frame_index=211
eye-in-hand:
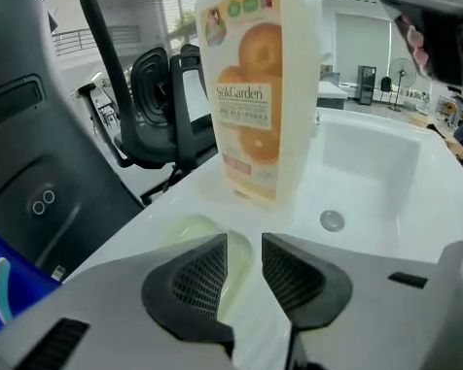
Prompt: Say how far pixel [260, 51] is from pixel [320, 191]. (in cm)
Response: In the real scene, pixel [260, 51] and pixel [320, 191] are separated by 36 centimetres, point to point.

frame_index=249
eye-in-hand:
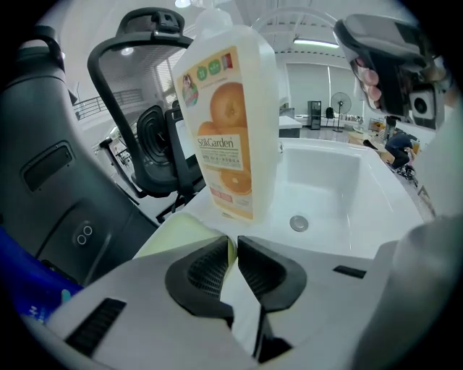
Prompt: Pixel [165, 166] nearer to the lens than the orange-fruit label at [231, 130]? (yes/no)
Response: No

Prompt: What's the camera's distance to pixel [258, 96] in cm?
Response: Seen from the camera, pixel [258, 96] lies at a depth of 8 centimetres.

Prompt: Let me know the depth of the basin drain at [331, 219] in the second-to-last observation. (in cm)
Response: From the lens, the basin drain at [331, 219] in the second-to-last observation is about 29 centimetres away.

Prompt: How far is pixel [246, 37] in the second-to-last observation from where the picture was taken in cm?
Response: From the lens, pixel [246, 37] in the second-to-last observation is about 7 centimetres away.

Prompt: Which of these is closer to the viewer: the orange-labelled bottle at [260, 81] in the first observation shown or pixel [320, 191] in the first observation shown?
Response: Out of the orange-labelled bottle at [260, 81] in the first observation shown and pixel [320, 191] in the first observation shown, closest to the camera is the orange-labelled bottle at [260, 81] in the first observation shown.

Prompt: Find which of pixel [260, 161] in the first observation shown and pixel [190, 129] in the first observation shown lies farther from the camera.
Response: Of the pair pixel [260, 161] in the first observation shown and pixel [190, 129] in the first observation shown, the one farther out is pixel [190, 129] in the first observation shown.

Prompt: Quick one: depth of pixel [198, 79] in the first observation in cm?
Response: The camera sees pixel [198, 79] in the first observation at a depth of 41 centimetres.

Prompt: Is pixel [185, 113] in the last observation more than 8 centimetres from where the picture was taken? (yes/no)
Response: Yes

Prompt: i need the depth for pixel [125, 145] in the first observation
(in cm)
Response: Measured from the camera, pixel [125, 145] in the first observation is 42 centimetres away.

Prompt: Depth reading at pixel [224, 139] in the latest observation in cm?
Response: The distance from the camera to pixel [224, 139] in the latest observation is 11 centimetres.

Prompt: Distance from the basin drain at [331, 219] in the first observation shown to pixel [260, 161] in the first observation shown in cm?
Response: As the crow flies, pixel [260, 161] in the first observation shown to the basin drain at [331, 219] in the first observation shown is 28 centimetres.

